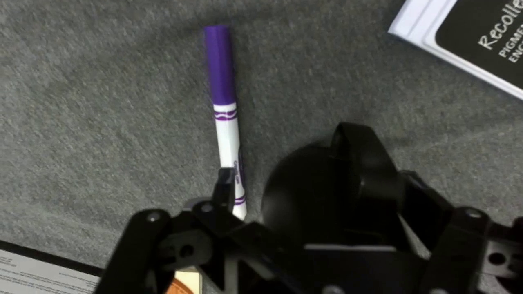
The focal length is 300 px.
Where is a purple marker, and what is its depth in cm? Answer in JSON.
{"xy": [217, 33], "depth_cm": 17.1}
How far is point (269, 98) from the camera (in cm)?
20.0
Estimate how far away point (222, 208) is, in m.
0.116
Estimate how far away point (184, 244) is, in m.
0.112
